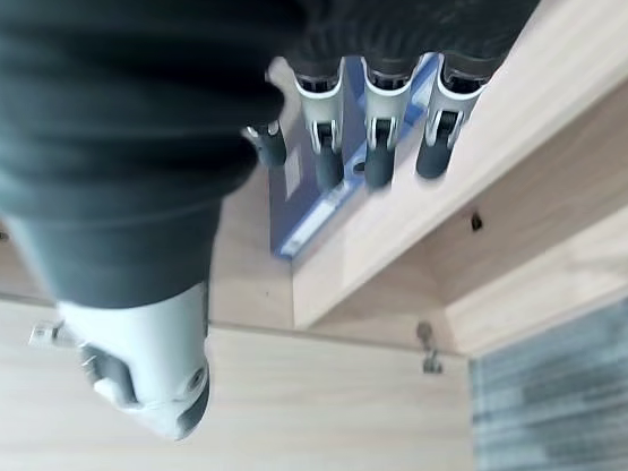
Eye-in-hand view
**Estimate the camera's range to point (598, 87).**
240mm.

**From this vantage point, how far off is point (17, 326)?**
346mm.

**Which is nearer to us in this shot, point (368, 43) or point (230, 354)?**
Point (368, 43).

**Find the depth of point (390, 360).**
598mm.

